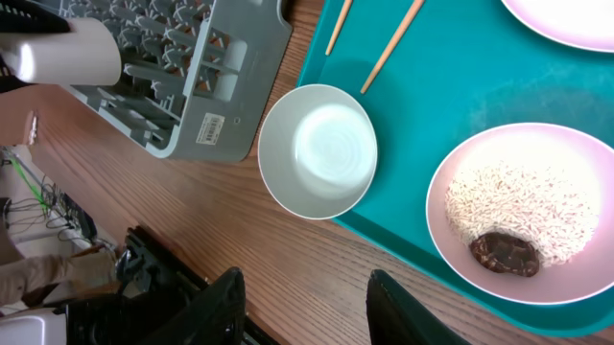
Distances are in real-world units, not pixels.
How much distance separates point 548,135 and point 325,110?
0.580ft

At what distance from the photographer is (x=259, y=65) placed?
0.313m

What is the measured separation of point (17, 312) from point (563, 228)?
45.6 cm

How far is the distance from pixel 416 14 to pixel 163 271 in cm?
42.5

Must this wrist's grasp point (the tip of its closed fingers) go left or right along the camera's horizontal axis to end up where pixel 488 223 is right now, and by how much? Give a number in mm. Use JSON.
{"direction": "right", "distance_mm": 140}

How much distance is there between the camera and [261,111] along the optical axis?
1.152ft

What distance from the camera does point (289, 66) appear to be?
0.340 meters

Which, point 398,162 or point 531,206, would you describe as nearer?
point 531,206

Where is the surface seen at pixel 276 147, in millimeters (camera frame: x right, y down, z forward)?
(-28, -24, 315)

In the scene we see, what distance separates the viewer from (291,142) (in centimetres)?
32.6

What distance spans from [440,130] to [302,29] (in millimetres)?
178

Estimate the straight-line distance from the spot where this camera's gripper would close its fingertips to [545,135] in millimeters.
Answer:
206

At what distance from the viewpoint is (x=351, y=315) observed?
1.054 feet

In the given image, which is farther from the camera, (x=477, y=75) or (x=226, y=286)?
(x=477, y=75)

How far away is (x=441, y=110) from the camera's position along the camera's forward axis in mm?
266

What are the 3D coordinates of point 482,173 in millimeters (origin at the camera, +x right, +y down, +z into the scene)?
(139, 2, 242)

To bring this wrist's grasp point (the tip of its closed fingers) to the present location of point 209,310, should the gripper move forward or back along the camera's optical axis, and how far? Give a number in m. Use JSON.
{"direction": "back", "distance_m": 0.028}

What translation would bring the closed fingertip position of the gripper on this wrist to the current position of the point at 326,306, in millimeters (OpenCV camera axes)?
(24, 111, 240)

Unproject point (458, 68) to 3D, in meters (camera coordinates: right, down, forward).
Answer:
(0.128, -0.086, 0.257)

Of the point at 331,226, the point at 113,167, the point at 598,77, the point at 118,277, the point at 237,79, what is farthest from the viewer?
the point at 113,167

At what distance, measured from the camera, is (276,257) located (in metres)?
0.364

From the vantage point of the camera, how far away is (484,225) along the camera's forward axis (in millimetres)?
236

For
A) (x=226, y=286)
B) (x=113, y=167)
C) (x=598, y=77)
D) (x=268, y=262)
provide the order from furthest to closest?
(x=113, y=167), (x=268, y=262), (x=598, y=77), (x=226, y=286)

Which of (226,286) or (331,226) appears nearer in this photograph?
(226,286)

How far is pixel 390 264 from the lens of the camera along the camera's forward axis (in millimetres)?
298

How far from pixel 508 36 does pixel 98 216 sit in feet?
2.114

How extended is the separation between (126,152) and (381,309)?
1.732 feet
